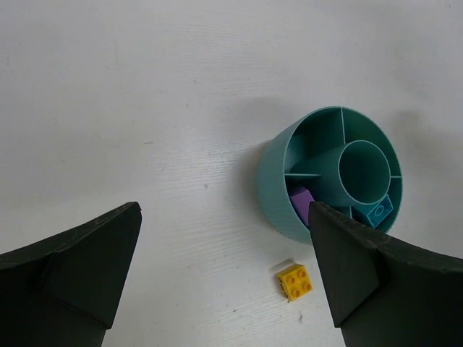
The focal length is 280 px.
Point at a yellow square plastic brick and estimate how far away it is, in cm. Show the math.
Pixel: (294, 281)
Edges: (282, 288), (307, 275)
Span in pixels = √((307 - 282)² + (288 - 275)²) = 28 px
Actual span ≈ 3.4 cm
Distance from the camera = focal length · actual span / span in pixels = 280 · 3.4 / 28 = 34.0 cm
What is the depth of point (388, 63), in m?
0.47
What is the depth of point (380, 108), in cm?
44.5
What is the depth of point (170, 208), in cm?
31.9
